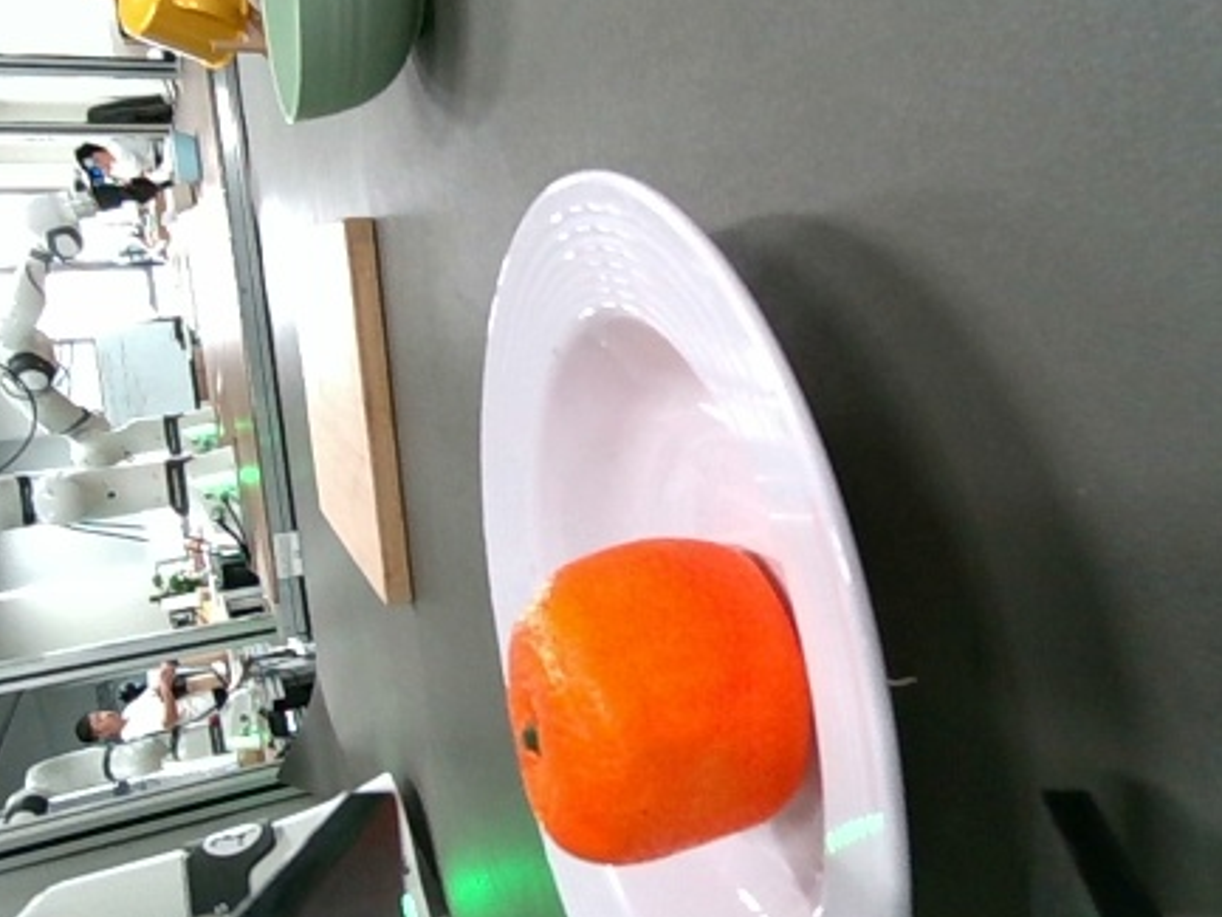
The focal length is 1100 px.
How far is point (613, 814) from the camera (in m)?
0.20
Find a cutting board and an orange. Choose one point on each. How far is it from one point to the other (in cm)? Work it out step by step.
Cutting board: pixel (342, 328), depth ≈ 69.4 cm
Orange: pixel (661, 720), depth ≈ 20.2 cm
Offset in the image plane ≈ 28.0 cm
Depth offset = 69.4 - 20.2 = 49.2 cm
Straight-line distance = sqrt(offset in the image plane^2 + depth offset^2) = sqrt(28.0^2 + 49.2^2) = 56.6 cm
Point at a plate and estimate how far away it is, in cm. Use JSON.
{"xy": [642, 399], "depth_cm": 27.0}
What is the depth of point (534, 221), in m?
0.26
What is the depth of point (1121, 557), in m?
0.16
